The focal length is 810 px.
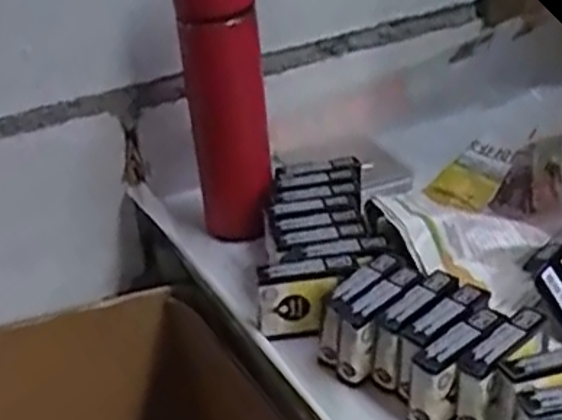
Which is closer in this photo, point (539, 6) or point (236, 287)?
point (236, 287)

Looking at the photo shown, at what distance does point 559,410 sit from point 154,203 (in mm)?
484

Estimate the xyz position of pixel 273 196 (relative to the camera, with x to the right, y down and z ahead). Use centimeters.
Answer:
(-0.7, -1.2, 68.5)

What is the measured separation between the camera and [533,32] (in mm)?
958

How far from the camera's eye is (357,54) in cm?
87.5

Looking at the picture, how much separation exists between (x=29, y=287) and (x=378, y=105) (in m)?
0.43

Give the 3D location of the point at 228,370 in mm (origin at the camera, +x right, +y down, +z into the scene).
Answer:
(-46, 141, 708)

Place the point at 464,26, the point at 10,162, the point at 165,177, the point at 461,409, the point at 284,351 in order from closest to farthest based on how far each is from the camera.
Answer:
the point at 461,409 < the point at 284,351 < the point at 10,162 < the point at 165,177 < the point at 464,26

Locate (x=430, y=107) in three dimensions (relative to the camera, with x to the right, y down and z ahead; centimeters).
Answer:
(17.0, -11.6, 92.9)

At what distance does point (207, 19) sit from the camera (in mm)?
658

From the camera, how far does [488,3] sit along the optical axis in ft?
3.00

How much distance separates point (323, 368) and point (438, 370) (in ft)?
0.34

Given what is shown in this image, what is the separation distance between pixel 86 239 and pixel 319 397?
1.265ft

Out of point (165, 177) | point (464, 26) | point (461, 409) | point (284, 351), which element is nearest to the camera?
point (461, 409)

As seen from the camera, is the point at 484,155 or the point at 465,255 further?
the point at 484,155

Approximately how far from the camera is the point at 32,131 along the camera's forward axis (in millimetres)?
737

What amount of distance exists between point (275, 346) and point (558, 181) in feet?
0.91

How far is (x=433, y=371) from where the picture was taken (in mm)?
487

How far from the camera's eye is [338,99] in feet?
2.90

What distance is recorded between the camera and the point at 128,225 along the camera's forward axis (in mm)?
835

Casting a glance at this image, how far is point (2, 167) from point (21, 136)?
36 millimetres

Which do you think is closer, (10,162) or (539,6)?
(10,162)

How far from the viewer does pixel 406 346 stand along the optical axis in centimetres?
52.6
